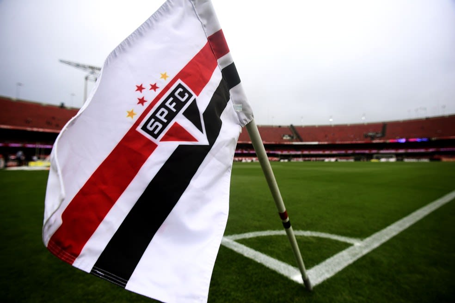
[INFO] est. distance the flag pole seen at 276,196 to point 218,120: 0.592 m
[INFO] est. distance point 217,190 to point 119,136: 0.530 m
[INFO] the flag pole seen at 276,196 compared to point 218,120, nearer: Point 218,120
[INFO] lens-to-point 141,166 distance: 1.113 m
[INFO] range to point 217,190: 1.157 m
[INFO] point 119,136 depth from viewpoint: 1.133 m
